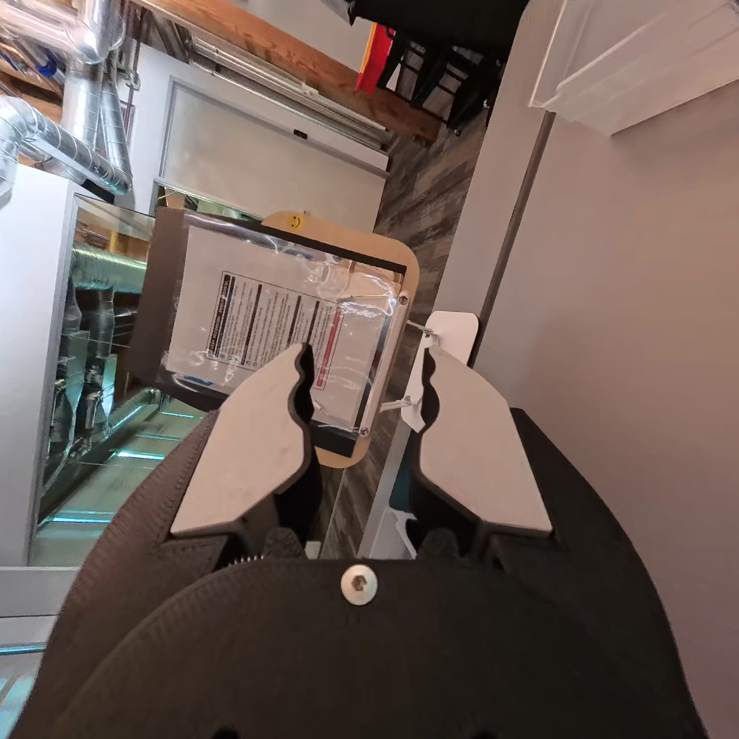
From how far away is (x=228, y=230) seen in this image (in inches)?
16.49

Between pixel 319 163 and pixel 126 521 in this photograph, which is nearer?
pixel 126 521

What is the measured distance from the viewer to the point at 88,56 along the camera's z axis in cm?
212.1

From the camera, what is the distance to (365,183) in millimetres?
3879

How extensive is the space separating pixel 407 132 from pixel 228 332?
299.0 centimetres

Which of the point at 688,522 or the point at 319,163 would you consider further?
the point at 319,163

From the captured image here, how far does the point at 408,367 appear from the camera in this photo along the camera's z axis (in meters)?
2.280

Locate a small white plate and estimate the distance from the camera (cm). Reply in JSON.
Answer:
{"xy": [452, 340], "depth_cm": 52.9}

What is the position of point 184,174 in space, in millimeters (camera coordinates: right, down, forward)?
(-1963, -2069, 3297)

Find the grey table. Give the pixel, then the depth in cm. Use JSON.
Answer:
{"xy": [619, 360], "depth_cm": 28.0}

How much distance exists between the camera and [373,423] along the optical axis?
0.443 m

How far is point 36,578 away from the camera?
2356 millimetres

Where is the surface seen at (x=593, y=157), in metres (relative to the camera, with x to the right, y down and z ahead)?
(0.254, -0.240, 0.352)

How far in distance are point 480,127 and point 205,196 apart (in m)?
2.833

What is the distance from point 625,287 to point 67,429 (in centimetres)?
433.7

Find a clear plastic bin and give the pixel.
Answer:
[639,60]

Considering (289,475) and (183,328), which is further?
(183,328)

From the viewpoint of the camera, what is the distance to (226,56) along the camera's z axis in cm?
348.7

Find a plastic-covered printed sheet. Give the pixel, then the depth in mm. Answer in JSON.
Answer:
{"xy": [280, 320], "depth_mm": 440}

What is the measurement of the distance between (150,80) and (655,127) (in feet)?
14.647

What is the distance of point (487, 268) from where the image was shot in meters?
0.487
